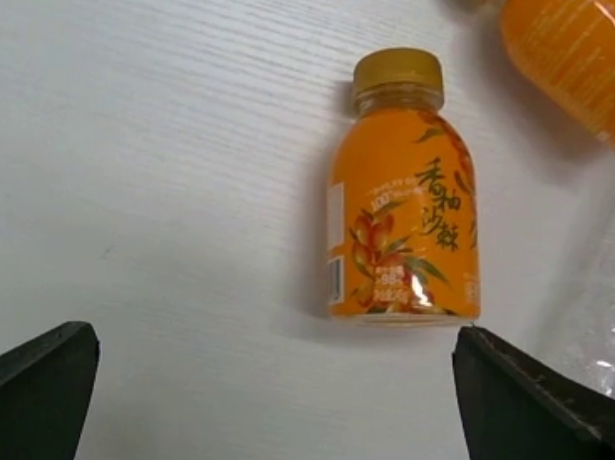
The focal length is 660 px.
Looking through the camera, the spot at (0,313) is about 29.0 centimeters away.
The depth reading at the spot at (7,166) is 28.9 centimeters.
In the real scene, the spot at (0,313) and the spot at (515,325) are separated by 24.7 centimeters, point to point.
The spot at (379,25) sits 31.8 centimeters from the camera.
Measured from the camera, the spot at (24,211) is 29.1 centimeters away.
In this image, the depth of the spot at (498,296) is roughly 33.2 centimeters.
